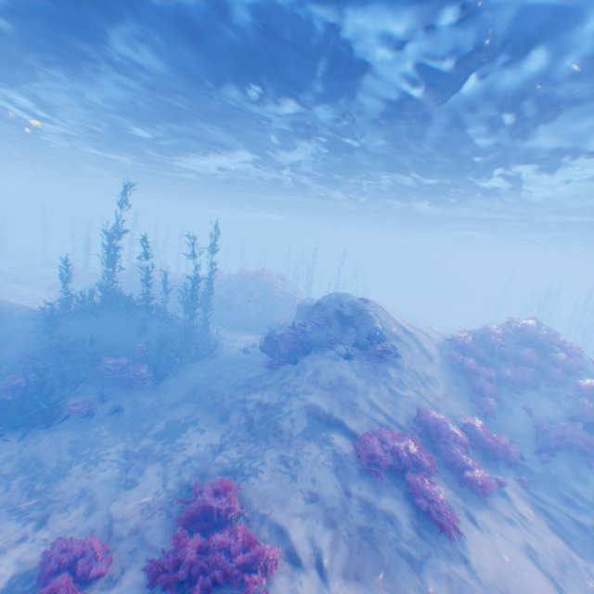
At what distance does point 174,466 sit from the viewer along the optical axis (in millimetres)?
9422

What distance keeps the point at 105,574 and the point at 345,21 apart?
14.6 meters

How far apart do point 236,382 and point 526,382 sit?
1331 centimetres

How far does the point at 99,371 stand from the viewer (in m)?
13.2

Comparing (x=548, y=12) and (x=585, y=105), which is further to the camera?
(x=585, y=105)

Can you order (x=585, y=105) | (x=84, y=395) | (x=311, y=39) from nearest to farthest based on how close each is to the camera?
1. (x=311, y=39)
2. (x=585, y=105)
3. (x=84, y=395)

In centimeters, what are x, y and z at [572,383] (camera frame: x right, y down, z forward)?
(1252, 395, 1352)

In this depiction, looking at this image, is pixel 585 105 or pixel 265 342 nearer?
pixel 585 105

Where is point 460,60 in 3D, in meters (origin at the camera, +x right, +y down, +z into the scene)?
(4.90, -7.06, 8.88)

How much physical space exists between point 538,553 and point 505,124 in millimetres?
14642

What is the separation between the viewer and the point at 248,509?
772 cm

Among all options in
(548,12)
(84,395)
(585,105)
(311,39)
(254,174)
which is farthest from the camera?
(254,174)

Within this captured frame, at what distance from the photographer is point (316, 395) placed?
11.0 m

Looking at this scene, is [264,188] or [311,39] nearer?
[311,39]

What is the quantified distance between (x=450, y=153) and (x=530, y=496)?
50.4 feet

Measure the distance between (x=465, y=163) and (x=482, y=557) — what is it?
57.5ft

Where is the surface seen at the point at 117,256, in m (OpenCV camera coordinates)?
(-9.44, -2.12, 15.61)

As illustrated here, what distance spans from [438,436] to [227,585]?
25.3ft

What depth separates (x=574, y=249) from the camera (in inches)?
1682

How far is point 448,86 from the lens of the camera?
1016 cm

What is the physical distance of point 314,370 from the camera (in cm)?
1214

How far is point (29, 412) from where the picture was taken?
10.6 metres

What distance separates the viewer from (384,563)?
6656mm
